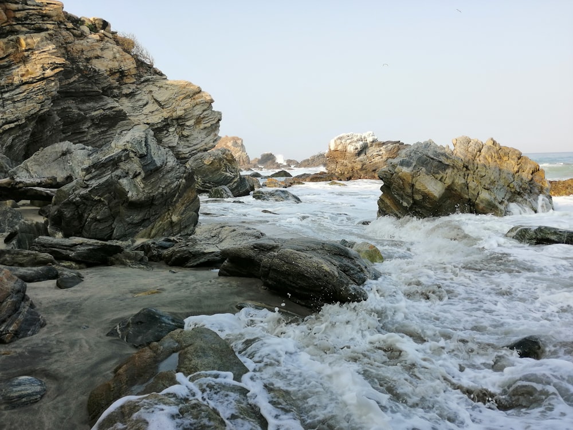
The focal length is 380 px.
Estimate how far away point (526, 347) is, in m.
3.62
